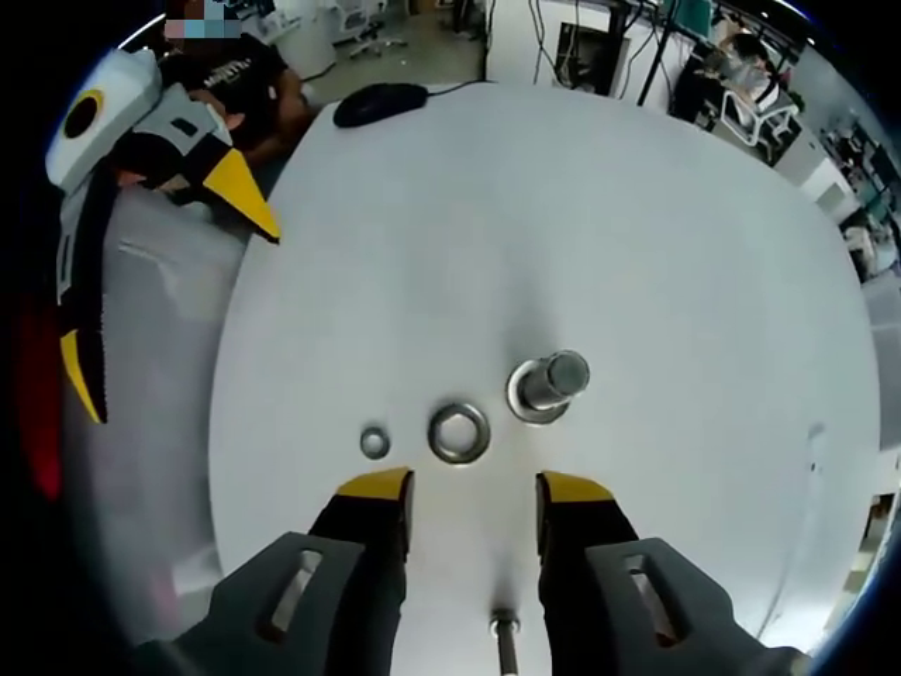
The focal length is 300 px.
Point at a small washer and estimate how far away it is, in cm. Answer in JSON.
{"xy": [455, 457], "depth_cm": 15.8}
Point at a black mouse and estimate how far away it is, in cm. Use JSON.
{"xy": [370, 104], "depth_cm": 23.5}
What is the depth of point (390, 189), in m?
0.22
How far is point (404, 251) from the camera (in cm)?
19.8
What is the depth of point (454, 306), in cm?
18.4
